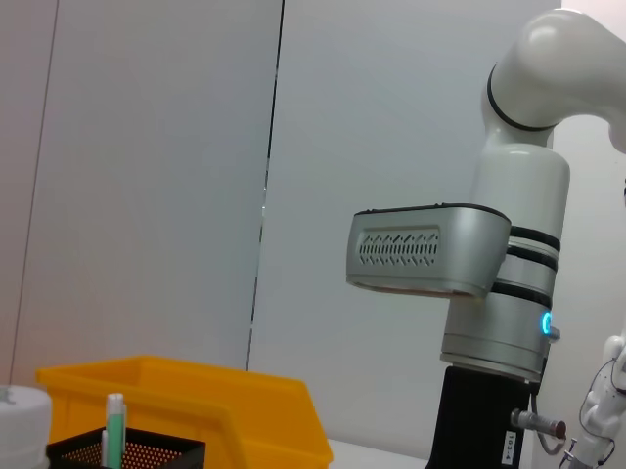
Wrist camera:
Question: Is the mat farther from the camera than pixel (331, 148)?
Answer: I can't see the mat here.

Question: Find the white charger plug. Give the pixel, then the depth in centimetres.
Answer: I don't see a white charger plug.

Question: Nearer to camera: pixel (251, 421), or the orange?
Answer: This photo doesn't show any orange.

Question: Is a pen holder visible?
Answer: yes

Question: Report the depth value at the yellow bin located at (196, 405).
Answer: 42.9 centimeters

